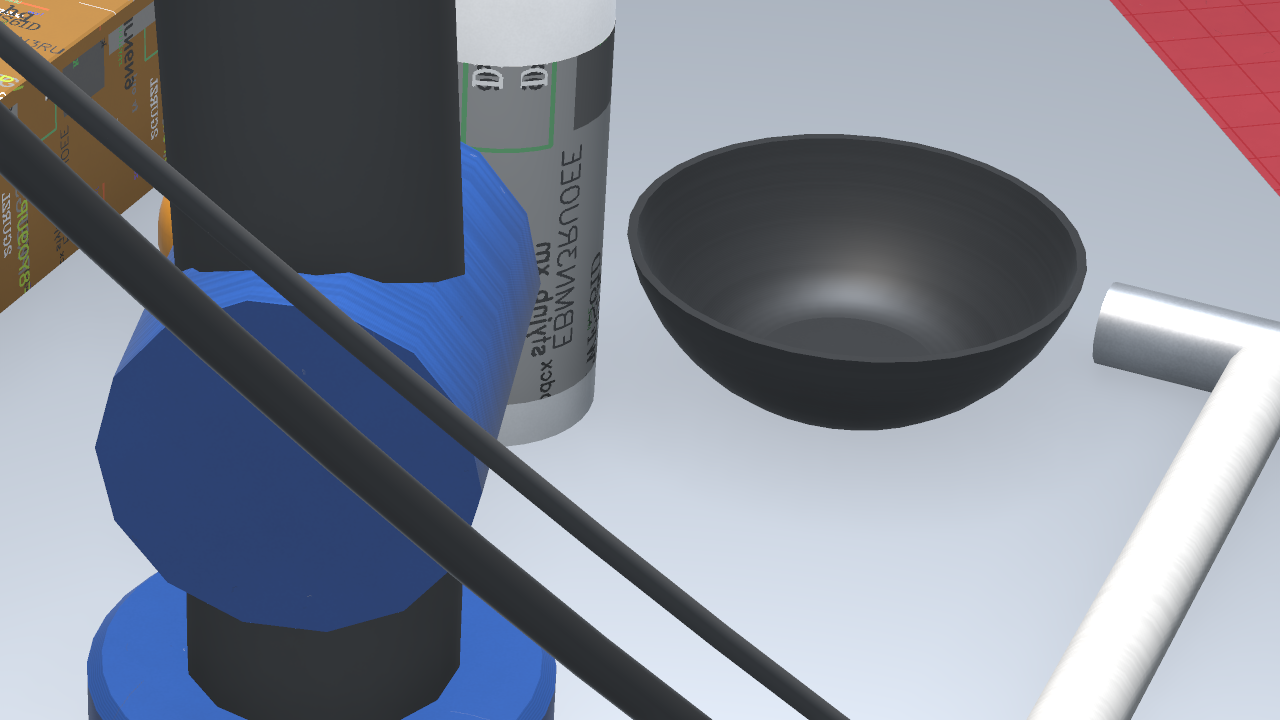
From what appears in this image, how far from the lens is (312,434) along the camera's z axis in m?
0.583

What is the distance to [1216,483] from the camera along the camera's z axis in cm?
114.1

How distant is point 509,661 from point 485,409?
0.107 meters

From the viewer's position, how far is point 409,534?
1.947 ft

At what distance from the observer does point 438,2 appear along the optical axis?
2.994ft

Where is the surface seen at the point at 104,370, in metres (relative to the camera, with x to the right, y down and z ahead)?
(-0.166, 0.003, 1.207)

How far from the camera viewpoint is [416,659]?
998 mm

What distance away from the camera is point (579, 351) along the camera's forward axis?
46.51 inches

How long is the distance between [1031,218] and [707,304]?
107mm

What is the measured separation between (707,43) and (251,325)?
1.739 ft

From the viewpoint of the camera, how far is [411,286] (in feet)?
3.074

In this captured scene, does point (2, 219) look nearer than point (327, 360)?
No

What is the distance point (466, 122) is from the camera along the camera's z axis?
3.689ft

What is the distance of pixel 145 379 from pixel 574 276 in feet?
0.843

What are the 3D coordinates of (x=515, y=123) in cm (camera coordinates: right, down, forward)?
(-3.6, -6.8, 112.4)

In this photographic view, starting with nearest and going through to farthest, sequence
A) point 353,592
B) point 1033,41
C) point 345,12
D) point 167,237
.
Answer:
point 345,12, point 353,592, point 167,237, point 1033,41

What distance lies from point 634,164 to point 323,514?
0.418 meters

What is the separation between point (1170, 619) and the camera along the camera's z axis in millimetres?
1089

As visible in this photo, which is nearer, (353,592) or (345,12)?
(345,12)

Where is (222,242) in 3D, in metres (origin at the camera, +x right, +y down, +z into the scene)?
(-0.061, -0.017, 0.568)

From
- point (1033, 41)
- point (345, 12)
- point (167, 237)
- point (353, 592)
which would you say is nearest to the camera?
point (345, 12)

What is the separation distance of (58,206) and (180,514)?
39.0 centimetres

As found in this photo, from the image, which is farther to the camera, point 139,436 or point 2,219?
point 2,219
